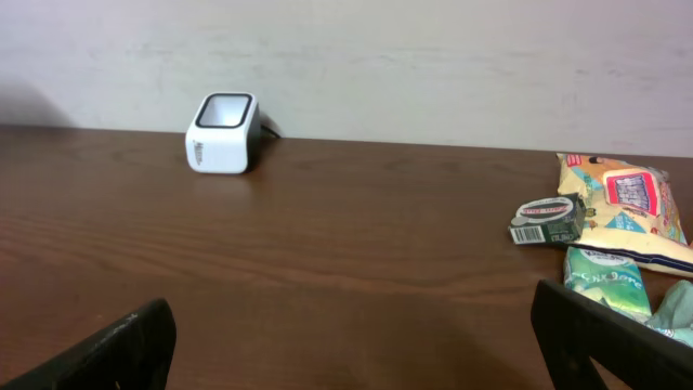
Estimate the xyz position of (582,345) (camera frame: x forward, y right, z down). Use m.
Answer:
(0.075, 0.052, 0.033)

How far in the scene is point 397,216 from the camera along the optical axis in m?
0.419

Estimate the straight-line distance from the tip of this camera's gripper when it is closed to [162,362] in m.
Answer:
0.047

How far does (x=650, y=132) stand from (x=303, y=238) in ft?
1.818

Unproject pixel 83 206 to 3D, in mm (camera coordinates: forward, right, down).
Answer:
(435, -324, 16)

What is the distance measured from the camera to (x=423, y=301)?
0.310 meters

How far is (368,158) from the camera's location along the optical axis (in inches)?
21.60

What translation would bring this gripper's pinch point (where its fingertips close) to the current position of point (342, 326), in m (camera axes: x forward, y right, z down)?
(0.194, 0.000, 0.075)

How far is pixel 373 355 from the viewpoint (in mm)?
266

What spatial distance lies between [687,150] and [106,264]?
80.3cm

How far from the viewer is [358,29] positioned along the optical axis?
0.512 meters

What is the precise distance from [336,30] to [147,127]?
1.280ft

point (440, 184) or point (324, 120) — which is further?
point (324, 120)

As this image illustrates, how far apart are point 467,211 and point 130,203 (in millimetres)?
421

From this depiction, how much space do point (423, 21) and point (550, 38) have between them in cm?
17.8

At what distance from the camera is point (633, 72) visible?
496mm

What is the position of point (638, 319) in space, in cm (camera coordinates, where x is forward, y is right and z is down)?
(26.5, 22.5, 9.6)

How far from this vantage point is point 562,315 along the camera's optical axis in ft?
0.265

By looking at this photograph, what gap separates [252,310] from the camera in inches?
11.89

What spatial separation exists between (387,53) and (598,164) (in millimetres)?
317

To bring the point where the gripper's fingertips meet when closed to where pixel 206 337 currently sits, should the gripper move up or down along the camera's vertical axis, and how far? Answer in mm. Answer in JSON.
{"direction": "down", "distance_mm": 80}

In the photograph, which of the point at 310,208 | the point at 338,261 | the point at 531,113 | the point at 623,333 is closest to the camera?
the point at 623,333

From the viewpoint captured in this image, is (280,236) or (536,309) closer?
(536,309)

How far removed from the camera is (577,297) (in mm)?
81

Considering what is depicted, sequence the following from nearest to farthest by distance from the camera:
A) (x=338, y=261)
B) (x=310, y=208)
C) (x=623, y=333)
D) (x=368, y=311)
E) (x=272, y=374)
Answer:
(x=623, y=333) → (x=272, y=374) → (x=368, y=311) → (x=338, y=261) → (x=310, y=208)

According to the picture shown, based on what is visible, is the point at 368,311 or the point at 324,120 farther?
the point at 324,120

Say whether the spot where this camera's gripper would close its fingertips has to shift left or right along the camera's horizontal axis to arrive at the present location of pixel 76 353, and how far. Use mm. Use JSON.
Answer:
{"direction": "left", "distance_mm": 51}
